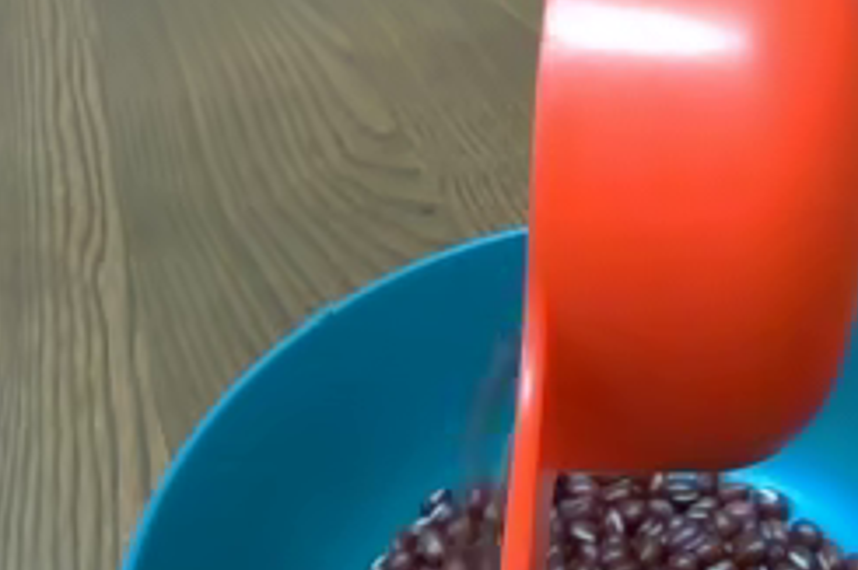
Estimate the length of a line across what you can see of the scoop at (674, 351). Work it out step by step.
Physical size ≈ 2.7 cm
Edge pixels: (523, 340), (837, 364)
Size in the image = √((837 − 523)² + (364 − 340)²) = 315 px
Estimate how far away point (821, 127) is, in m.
0.09
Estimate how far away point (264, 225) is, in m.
0.45
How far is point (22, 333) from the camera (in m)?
0.42
